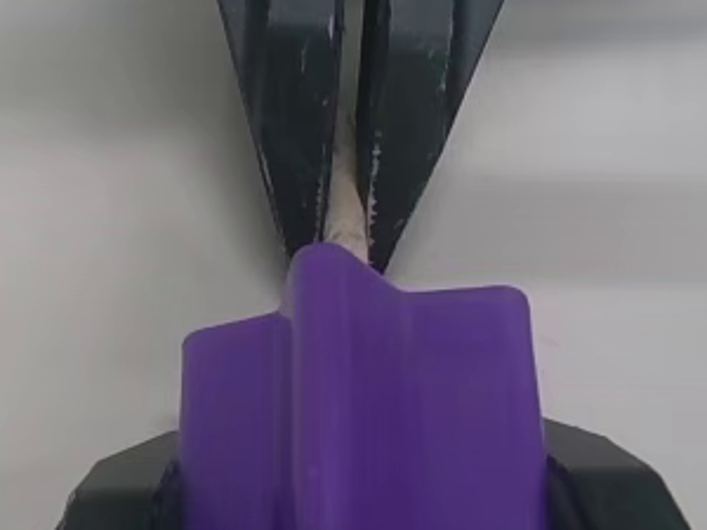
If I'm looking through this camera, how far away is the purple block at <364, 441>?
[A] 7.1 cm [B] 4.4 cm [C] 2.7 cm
A
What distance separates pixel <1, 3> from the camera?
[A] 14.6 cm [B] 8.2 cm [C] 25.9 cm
A
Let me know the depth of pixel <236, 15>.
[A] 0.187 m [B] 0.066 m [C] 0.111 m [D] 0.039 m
C
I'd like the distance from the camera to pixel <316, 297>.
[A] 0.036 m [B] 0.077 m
B
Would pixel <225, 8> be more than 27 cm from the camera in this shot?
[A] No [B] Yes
A
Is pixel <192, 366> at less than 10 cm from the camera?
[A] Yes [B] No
A
